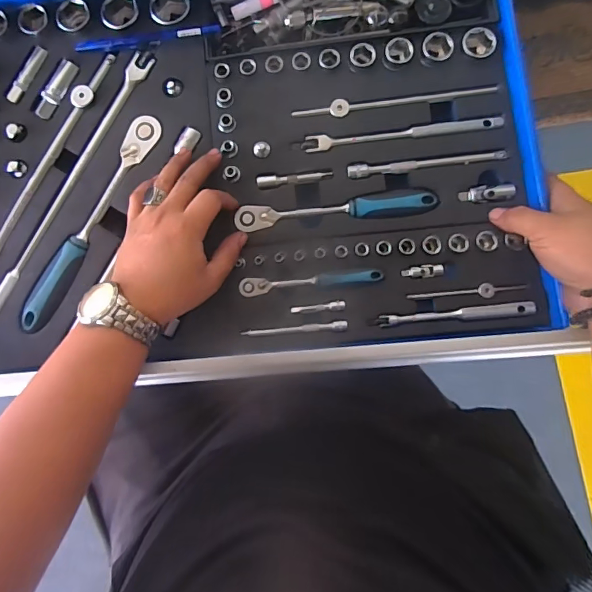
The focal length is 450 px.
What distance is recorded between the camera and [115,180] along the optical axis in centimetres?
41.8

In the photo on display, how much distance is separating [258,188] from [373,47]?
0.174 m

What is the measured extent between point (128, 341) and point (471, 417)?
0.357 meters

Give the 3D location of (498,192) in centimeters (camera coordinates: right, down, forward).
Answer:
(18.6, -10.0, 43.3)

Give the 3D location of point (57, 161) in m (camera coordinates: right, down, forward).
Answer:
(-0.246, -0.139, 0.416)

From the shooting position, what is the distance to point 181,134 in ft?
1.374

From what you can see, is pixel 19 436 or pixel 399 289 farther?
pixel 399 289

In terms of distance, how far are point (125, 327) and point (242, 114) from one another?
0.233 metres

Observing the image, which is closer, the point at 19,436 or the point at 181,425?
the point at 19,436

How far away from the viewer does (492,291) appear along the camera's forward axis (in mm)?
432

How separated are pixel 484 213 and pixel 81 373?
375 mm

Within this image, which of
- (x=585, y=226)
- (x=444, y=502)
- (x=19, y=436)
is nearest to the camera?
(x=19, y=436)

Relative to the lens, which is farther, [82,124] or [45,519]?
[82,124]

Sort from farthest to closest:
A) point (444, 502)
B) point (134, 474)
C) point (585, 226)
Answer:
point (134, 474) → point (444, 502) → point (585, 226)

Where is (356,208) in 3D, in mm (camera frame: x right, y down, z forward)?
(56, -85, 427)

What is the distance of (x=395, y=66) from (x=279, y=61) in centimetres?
11.4

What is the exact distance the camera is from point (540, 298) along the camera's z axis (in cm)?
43.4

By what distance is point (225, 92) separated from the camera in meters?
0.406

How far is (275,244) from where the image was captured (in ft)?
1.388

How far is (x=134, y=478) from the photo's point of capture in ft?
1.508

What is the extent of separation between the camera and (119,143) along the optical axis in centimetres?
41.6

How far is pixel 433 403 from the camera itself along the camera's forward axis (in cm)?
50.1

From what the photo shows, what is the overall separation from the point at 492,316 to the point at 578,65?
129.9 cm
